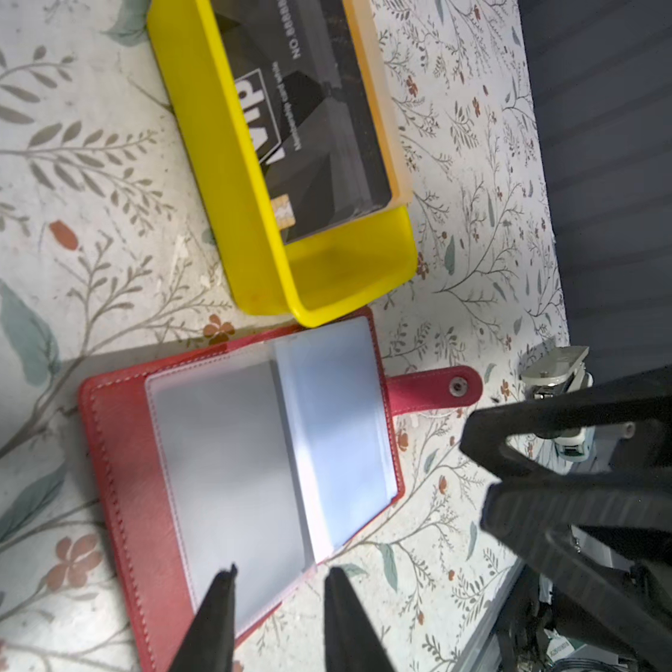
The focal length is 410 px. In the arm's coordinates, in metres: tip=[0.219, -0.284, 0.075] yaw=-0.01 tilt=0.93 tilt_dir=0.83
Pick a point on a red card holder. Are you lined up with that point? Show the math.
Red card holder: at (124, 499)
Where the gripper would land if it went straight down: (165, 550)
Error right in the picture ≈ -0.014 m
Error up in the picture ≈ 0.016 m
Picture right, in the arm's axes = (cos(yaw), sin(yaw)) = (cos(-0.01), sin(-0.01)) = (1.000, -0.010)
Picture up, in the arm's axes = (-sin(yaw), cos(yaw)) = (0.010, 1.000)
Move = error right × picture right + error up × picture up = -0.014 × (1.000, -0.010) + 0.016 × (0.010, 1.000) = (-0.014, 0.016) m
New position = tip + move = (0.219, -0.284) + (-0.014, 0.016) = (0.205, -0.268) m
Distance to move = √((-0.014)² + 0.016²) = 0.021 m
Lined up (within 0.02 m)? 0.021 ≥ 0.02, so no
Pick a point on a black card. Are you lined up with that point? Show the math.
Black card: at (317, 105)
Where the gripper would land if it went straight down: (165, 550)
Error right in the picture ≈ 0.033 m
Error up in the picture ≈ 0.146 m
Picture right, in the arm's axes = (cos(yaw), sin(yaw)) = (cos(-0.01), sin(-0.01)) = (1.000, -0.010)
Picture up, in the arm's axes = (-sin(yaw), cos(yaw)) = (0.010, 1.000)
Move = error right × picture right + error up × picture up = 0.033 × (1.000, -0.010) + 0.146 × (0.010, 1.000) = (0.034, 0.146) m
New position = tip + move = (0.219, -0.284) + (0.034, 0.146) = (0.253, -0.138) m
Distance to move = √(0.034² + 0.146²) = 0.150 m
Lined up (within 0.02 m)? 0.150 ≥ 0.02, so no
